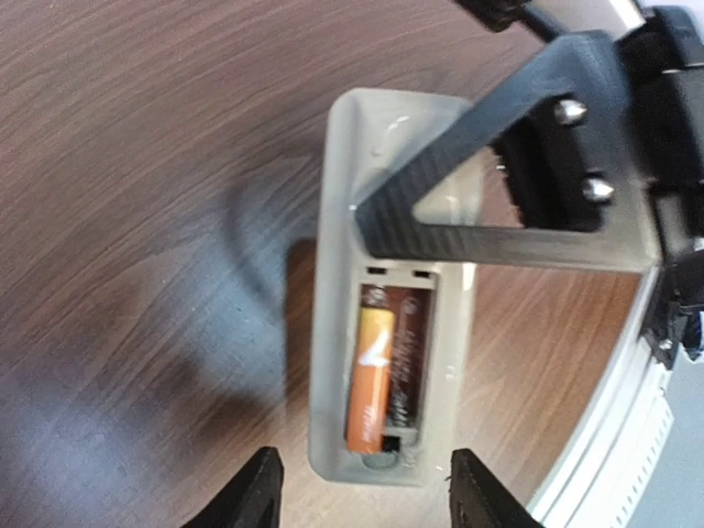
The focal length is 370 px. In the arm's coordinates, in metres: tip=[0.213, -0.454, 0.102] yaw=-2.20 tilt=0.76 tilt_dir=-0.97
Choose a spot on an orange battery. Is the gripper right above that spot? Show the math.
Orange battery: at (365, 417)
Going straight down, the gripper lands at: (348, 454)
Error right in the image ≈ 0.003 m
Error up in the image ≈ 0.013 m
Image right, in the arm's axes = (cos(yaw), sin(yaw)) = (cos(-2.20), sin(-2.20)) = (-0.589, -0.808)
Image up, in the arm's axes = (-sin(yaw), cos(yaw)) = (0.808, -0.589)
Move = error right × image right + error up × image up = 0.003 × (-0.589, -0.808) + 0.013 × (0.808, -0.589) = (0.009, -0.010) m
New position = tip + move = (0.213, -0.454) + (0.009, -0.010) = (0.222, -0.464) m
Distance to move = √(0.009² + (-0.010)²) = 0.013 m
Lined up (within 0.02 m)? 0.013 < 0.02, so yes
